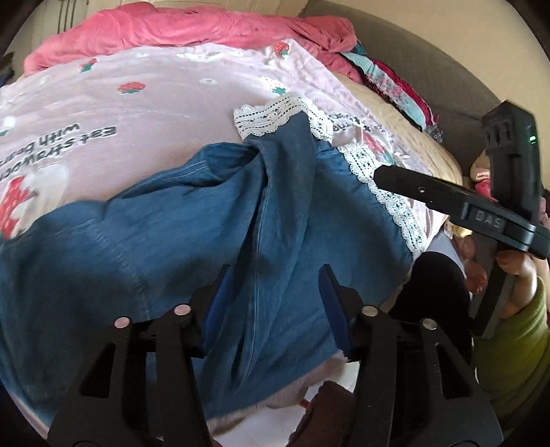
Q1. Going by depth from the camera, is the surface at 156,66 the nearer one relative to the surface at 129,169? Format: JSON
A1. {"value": false}

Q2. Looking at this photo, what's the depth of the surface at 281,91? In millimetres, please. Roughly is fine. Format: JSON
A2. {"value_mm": 402}

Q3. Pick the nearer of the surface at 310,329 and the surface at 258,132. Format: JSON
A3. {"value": "surface at 310,329"}

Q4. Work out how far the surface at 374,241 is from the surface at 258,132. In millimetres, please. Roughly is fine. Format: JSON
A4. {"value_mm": 192}

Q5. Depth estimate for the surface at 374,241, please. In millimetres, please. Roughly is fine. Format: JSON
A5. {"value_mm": 216}

